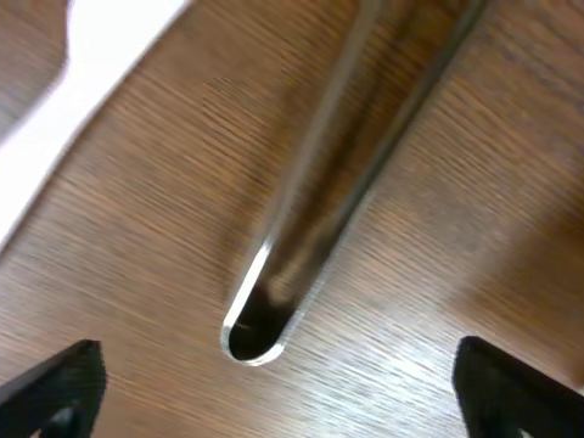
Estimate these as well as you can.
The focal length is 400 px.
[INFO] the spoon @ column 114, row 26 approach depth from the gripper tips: 6 centimetres
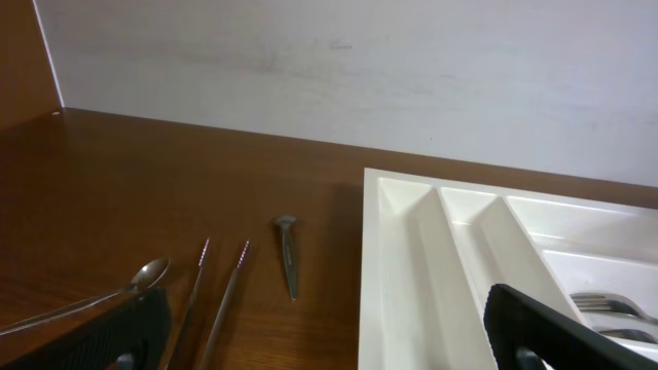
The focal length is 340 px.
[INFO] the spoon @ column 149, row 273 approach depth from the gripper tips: 17 centimetres
